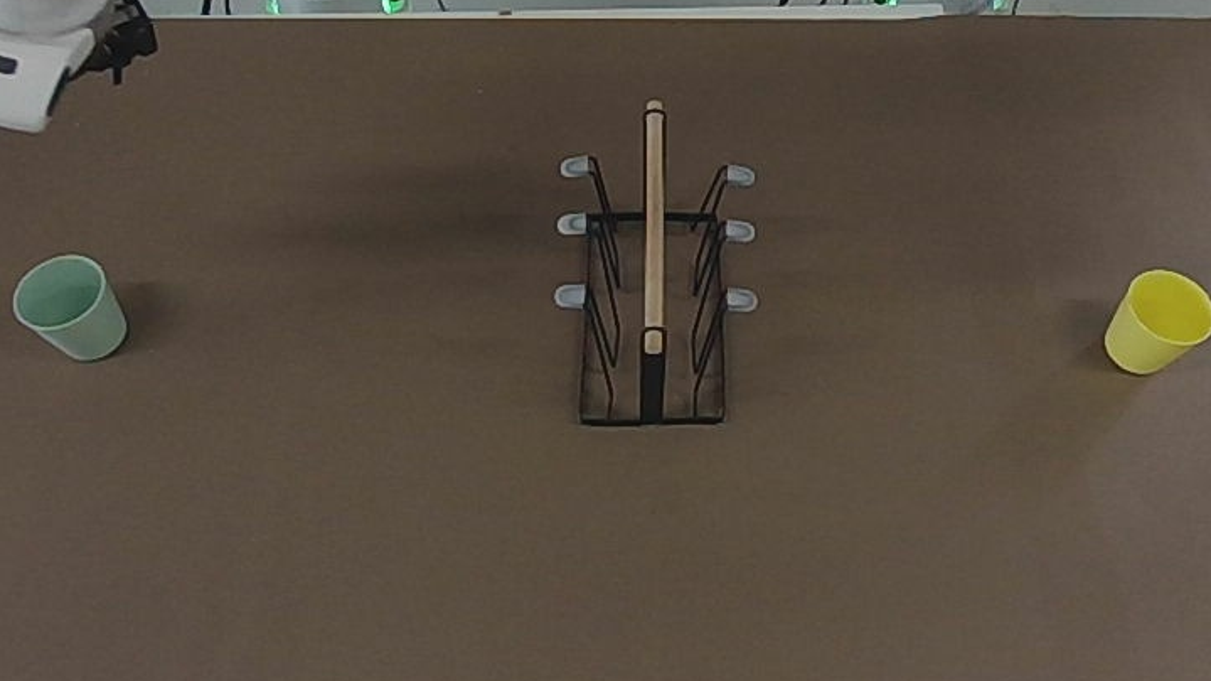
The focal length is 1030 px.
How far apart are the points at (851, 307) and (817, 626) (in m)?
0.307
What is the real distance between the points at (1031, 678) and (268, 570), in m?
0.626
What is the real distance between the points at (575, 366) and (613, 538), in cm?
16.6
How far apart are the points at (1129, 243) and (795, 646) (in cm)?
54.5
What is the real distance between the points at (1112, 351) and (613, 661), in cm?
54.3
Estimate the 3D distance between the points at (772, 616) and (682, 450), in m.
0.158
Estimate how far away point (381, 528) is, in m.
0.880
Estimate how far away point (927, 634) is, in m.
0.841
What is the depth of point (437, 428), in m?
0.938
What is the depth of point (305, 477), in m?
0.903
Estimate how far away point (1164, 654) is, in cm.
83.1
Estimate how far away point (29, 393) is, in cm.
94.7
